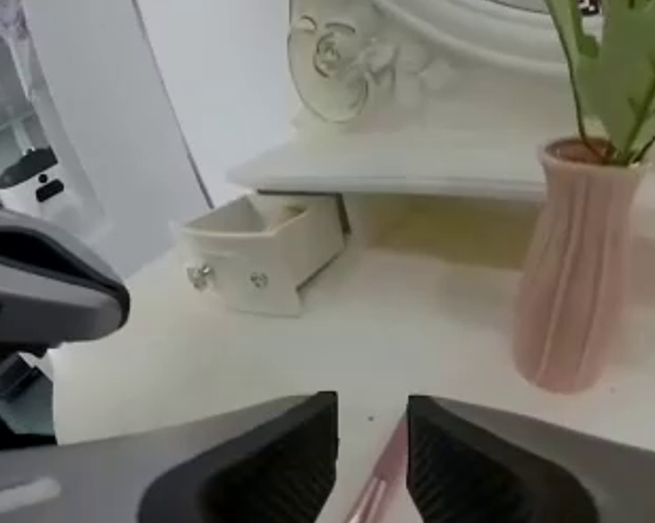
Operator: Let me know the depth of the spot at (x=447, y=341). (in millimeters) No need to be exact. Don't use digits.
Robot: Two hundred nine millimetres
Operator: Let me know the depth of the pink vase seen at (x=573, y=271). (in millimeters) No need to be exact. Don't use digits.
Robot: One hundred fifteen millimetres
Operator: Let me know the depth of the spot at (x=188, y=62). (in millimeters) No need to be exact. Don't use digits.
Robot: Five hundred ninety millimetres
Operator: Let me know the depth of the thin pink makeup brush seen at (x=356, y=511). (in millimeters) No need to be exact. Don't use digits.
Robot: One hundred thirty-seven millimetres
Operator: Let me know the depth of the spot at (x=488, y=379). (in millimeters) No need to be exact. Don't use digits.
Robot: One hundred seventy-six millimetres
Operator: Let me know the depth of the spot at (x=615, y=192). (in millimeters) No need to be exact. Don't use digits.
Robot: Eighty-eight millimetres
